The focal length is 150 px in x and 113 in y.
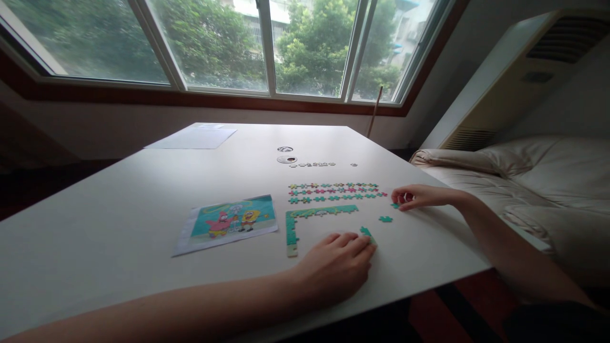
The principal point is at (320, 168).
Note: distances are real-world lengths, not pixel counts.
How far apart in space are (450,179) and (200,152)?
1951 millimetres

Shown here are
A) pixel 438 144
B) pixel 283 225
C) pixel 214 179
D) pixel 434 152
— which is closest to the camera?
pixel 283 225

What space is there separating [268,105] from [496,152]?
2193 millimetres

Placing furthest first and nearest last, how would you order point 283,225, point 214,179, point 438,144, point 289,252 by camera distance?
point 438,144 → point 214,179 → point 283,225 → point 289,252

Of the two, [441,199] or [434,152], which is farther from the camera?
[434,152]

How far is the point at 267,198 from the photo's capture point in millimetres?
326

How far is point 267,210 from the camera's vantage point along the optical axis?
29.8 cm

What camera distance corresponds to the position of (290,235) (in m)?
0.252

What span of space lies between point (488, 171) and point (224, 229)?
201.7 cm

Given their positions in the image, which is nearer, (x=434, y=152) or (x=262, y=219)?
(x=262, y=219)

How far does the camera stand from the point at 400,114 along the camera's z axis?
6.049ft

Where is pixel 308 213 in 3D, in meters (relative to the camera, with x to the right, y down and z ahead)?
(-0.024, 0.122, 0.298)

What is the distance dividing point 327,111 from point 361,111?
40.2cm

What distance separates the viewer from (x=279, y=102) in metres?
1.372

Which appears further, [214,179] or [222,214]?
[214,179]

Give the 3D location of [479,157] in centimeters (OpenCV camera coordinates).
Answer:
(151.0, -13.8, 139.0)

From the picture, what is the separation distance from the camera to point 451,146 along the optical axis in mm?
1571

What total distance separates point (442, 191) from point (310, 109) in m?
1.525

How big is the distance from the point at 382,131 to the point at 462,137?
0.793 metres

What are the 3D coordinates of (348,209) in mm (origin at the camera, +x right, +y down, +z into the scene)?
(60, 118, 316)

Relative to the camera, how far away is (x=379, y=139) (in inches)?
77.78

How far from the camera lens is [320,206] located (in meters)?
0.317

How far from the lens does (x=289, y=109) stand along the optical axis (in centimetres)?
143.8
